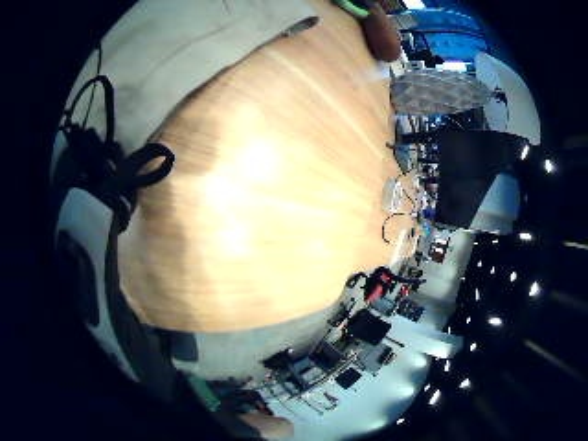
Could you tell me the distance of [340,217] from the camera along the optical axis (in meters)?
0.21

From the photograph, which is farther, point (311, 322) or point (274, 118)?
point (311, 322)

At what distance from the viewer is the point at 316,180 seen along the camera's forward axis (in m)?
0.18

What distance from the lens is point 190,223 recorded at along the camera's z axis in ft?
0.33

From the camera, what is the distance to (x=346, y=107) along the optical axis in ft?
0.64

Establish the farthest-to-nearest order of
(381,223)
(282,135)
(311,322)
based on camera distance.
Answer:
(311,322) > (381,223) > (282,135)

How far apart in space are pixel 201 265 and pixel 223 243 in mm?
30

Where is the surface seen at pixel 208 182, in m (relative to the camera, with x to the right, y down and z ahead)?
(-0.074, -0.015, 0.106)

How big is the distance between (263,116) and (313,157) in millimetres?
74

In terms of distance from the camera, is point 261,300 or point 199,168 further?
point 261,300

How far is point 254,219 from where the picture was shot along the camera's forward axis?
0.14 m

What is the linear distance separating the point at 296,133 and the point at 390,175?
1.527 ft

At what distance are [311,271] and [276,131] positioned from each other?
0.19 meters

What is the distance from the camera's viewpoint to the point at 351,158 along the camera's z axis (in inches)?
8.47

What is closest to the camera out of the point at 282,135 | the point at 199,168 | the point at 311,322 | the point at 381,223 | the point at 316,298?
the point at 199,168

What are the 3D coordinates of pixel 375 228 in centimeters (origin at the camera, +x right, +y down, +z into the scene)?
(26.8, 9.5, 43.8)

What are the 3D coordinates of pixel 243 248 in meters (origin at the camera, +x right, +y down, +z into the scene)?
(-0.052, 0.047, 0.130)

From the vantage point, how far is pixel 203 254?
0.11 meters

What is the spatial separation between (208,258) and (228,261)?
0.78 inches

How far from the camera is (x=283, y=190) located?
0.15m

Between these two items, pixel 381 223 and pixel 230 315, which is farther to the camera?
pixel 381 223

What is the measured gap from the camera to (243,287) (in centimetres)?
13.3

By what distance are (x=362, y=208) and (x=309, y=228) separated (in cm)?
13.3
